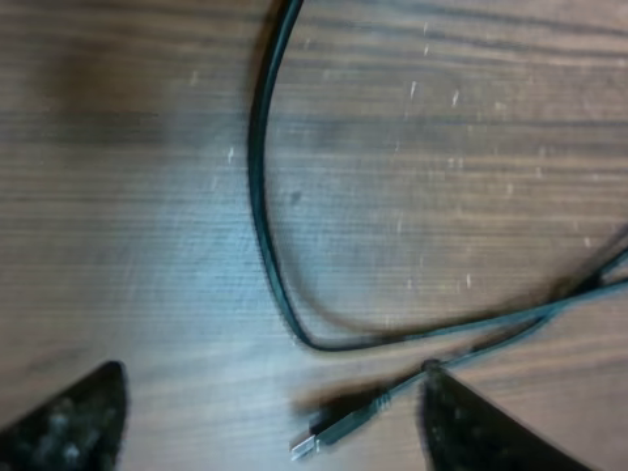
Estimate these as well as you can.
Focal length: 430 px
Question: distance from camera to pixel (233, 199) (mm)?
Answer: Close to 130 mm.

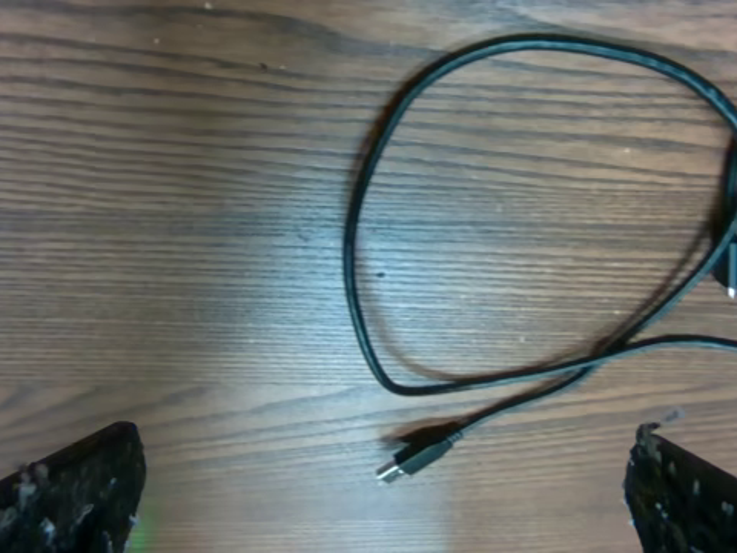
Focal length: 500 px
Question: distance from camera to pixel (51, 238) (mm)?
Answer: Close to 191 mm.

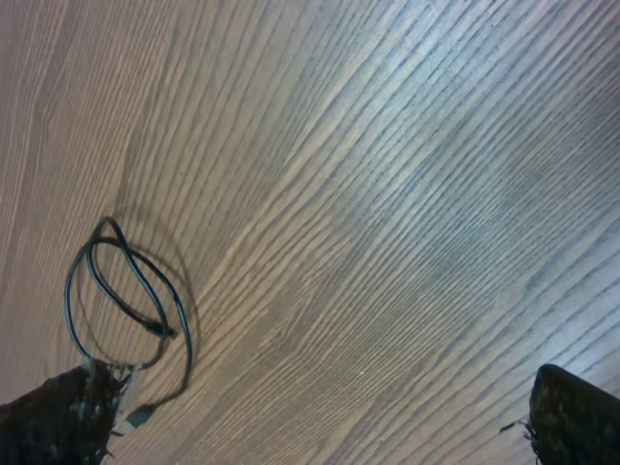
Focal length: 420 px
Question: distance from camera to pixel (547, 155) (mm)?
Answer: Close to 220 mm.

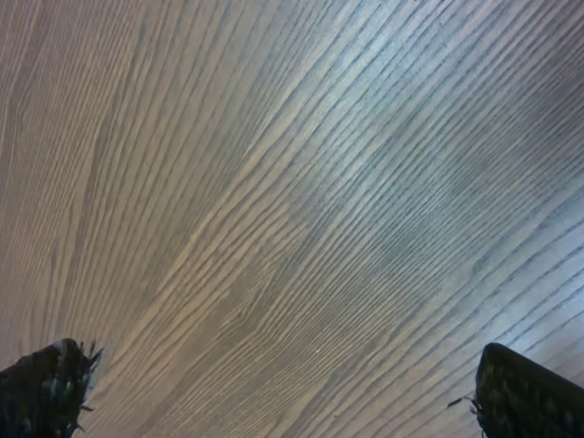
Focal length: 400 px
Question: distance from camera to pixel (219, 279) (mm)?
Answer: Close to 340 mm.

